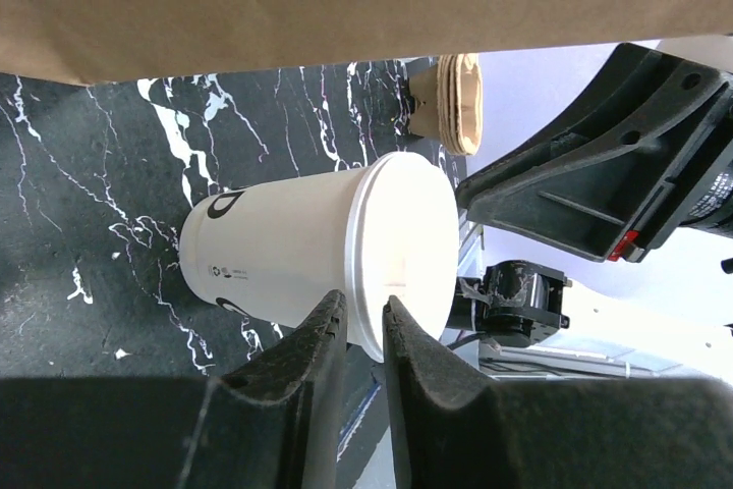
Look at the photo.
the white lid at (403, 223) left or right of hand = Right.
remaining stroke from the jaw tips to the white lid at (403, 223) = 0.034 m.
